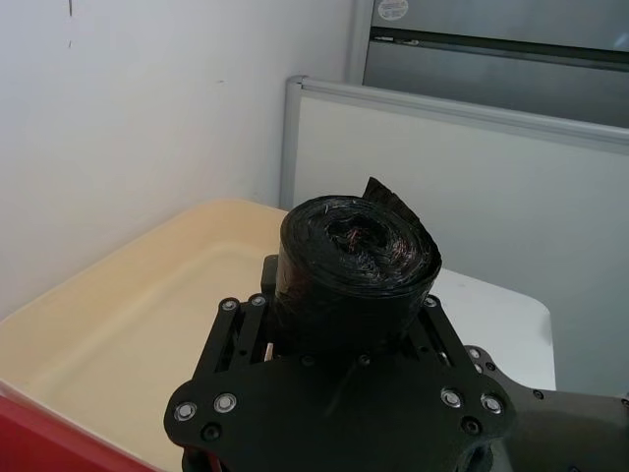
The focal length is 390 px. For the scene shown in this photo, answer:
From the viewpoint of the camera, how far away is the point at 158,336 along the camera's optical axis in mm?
460

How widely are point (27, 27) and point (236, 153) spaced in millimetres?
349

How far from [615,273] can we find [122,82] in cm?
77.6

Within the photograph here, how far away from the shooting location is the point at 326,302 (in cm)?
12.0

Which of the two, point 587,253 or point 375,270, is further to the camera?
point 587,253

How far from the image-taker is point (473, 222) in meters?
0.686

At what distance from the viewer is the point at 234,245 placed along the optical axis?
623mm

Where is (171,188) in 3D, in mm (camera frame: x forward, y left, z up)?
(533, 196, 68)

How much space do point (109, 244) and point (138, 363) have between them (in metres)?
0.147

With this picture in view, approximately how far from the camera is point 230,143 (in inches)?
24.43

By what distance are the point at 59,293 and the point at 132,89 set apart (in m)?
0.230

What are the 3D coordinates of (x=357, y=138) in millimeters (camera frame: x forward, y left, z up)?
(703, -79, 180)

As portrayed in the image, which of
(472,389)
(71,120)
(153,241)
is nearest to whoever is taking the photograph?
(472,389)

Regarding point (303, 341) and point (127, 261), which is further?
point (127, 261)

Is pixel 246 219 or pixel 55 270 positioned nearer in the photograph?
pixel 55 270

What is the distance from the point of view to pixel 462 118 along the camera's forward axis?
0.619 m

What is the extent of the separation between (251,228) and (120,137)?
23.9 centimetres

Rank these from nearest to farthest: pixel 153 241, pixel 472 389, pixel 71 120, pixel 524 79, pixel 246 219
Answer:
pixel 472 389 → pixel 71 120 → pixel 153 241 → pixel 246 219 → pixel 524 79

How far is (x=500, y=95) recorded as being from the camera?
818 millimetres

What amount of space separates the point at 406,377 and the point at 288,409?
38mm

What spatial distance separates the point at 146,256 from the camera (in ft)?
1.580

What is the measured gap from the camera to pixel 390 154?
27.28 inches

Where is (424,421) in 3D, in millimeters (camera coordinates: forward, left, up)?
(111, -32, -53)
